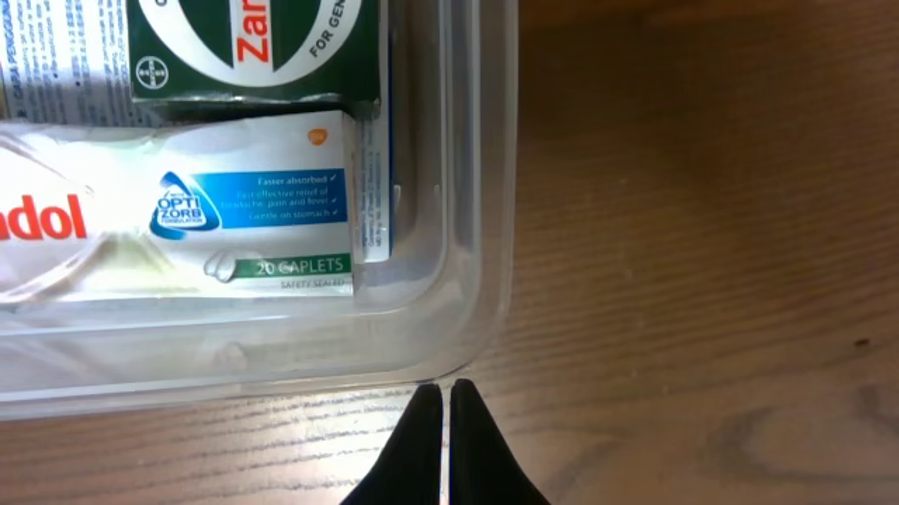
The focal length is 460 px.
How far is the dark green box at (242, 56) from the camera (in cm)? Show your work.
Real size ~ 7.0 cm
Edge pixels: (129, 56), (378, 56)
Apparent size = 378 - 129 = 249 px
Distance from the camera = focal length * real size / apparent size = 460 * 7.0 / 249 = 12.9 cm
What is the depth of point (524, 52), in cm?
18.1
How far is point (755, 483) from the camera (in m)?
0.222
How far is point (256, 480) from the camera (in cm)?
19.5
